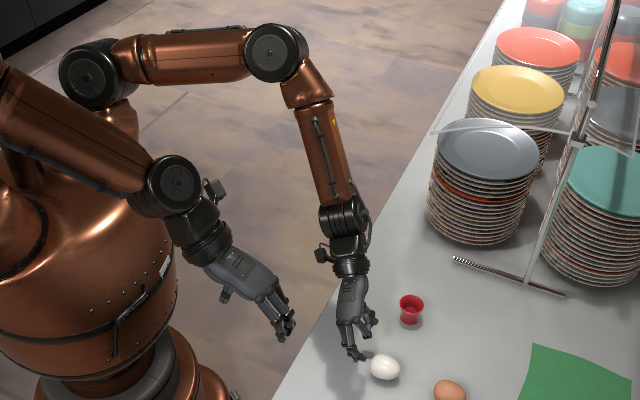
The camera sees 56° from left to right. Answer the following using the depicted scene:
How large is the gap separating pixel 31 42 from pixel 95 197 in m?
3.204

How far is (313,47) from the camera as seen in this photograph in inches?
148.67

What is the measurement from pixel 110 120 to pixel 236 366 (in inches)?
49.26

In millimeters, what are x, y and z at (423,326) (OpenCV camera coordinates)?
(203, 248, 1187)

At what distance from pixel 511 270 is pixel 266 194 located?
160.3cm

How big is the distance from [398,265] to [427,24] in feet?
10.080

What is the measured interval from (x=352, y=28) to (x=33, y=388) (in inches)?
113.12

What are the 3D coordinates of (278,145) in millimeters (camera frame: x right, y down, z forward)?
(-207, -272, 3024)

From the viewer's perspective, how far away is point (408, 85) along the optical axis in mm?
3459

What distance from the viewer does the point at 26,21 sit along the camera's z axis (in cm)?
360.3

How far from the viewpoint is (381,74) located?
3545 millimetres

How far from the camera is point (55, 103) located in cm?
61.2

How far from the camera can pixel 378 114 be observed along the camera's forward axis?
10.623 feet

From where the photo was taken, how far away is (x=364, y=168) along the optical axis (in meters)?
2.898

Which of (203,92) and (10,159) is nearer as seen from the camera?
(10,159)

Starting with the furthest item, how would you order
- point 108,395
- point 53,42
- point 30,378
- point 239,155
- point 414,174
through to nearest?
point 53,42 → point 239,155 → point 30,378 → point 414,174 → point 108,395

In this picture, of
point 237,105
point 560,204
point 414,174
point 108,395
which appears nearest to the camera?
point 560,204

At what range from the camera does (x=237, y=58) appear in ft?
3.255

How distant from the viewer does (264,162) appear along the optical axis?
292.2 cm

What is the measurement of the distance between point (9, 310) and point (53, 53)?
10.139 feet

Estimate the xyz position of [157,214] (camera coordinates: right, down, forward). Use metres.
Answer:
(-0.187, 0.017, 0.698)

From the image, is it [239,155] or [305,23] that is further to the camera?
[305,23]

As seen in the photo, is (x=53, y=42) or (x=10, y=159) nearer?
(x=10, y=159)
